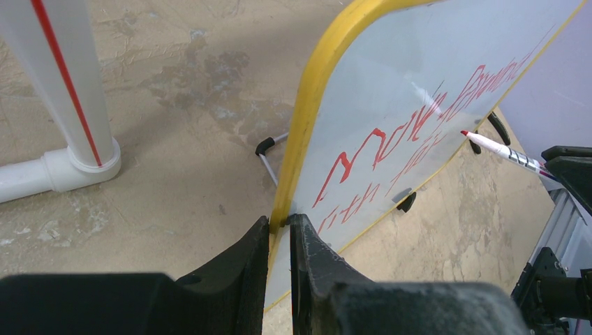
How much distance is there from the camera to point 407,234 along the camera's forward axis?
0.417 metres

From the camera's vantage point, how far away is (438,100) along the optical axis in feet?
0.566

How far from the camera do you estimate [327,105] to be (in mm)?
94

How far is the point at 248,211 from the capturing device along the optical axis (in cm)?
31.7

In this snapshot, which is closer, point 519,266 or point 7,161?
point 7,161

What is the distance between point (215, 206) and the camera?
0.302 m

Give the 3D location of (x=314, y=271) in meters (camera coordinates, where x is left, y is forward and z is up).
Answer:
(-0.004, 0.082, -0.028)

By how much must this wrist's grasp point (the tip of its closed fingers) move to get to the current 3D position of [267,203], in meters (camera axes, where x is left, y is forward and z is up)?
(0.029, 0.181, -0.012)

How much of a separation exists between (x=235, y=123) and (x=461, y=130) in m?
0.235

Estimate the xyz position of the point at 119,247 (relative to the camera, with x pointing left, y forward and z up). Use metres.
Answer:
(0.155, 0.254, -0.066)

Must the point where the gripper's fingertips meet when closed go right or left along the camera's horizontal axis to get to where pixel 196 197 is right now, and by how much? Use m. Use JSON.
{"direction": "left", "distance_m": 0.095}

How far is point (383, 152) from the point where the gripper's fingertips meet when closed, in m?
0.068

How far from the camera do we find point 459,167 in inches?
20.42

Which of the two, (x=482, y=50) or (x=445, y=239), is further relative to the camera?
(x=445, y=239)

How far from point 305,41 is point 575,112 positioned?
57.6 cm

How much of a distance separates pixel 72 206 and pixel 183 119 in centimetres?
12.5

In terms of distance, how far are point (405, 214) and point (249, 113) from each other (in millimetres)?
256

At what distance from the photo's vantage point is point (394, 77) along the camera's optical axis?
4.48 inches

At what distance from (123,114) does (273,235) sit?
0.228 meters

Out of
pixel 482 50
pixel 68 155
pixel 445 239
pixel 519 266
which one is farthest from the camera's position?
pixel 519 266

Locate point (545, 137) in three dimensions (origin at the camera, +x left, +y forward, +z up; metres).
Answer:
(-0.540, 0.653, 0.071)

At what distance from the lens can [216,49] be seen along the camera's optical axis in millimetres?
352

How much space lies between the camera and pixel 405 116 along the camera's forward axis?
0.153m

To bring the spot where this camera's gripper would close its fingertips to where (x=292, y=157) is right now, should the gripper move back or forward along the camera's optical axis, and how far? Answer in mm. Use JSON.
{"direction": "back", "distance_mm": 44}

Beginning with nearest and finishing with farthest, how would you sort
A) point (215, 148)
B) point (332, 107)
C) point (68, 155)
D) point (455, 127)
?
point (332, 107), point (68, 155), point (455, 127), point (215, 148)

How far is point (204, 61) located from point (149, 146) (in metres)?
0.120

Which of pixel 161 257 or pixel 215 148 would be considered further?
pixel 215 148
